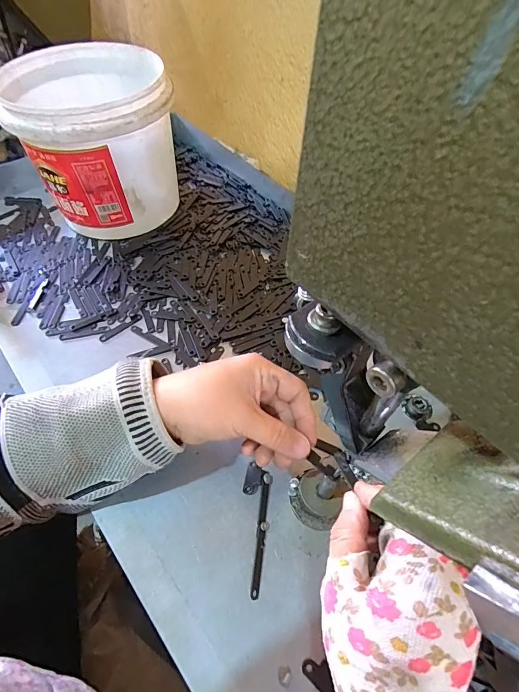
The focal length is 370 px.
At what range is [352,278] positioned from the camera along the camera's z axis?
9.6 cm

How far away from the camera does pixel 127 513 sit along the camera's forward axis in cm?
28.9

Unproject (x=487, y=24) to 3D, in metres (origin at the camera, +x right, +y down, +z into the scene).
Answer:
(0.031, -0.043, 0.052)

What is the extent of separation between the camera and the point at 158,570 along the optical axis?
0.27 metres

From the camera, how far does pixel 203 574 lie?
0.27m

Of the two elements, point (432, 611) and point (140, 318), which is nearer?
point (432, 611)

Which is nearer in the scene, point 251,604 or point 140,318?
point 251,604

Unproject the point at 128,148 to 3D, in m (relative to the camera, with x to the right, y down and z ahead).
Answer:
(-0.143, -0.213, 0.410)

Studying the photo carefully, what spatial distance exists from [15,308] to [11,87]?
0.881 feet

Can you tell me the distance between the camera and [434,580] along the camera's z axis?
0.16m

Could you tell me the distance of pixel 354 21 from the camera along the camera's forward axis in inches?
2.58

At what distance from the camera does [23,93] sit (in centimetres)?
46.2

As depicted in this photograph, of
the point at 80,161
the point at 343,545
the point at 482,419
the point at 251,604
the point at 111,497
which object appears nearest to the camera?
the point at 482,419

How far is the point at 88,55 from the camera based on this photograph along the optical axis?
1.549ft

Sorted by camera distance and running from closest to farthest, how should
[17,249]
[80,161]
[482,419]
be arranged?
[482,419] < [80,161] < [17,249]

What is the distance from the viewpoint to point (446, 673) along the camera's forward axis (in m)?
0.16

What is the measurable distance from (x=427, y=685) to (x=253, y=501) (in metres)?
0.16

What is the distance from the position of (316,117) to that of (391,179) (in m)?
0.02

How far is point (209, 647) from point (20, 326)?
0.36m

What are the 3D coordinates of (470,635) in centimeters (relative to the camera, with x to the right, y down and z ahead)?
(9.5, 13.1, 16.2)

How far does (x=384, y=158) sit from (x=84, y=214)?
46.8 cm

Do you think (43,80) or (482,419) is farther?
(43,80)

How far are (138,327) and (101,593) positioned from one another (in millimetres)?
387
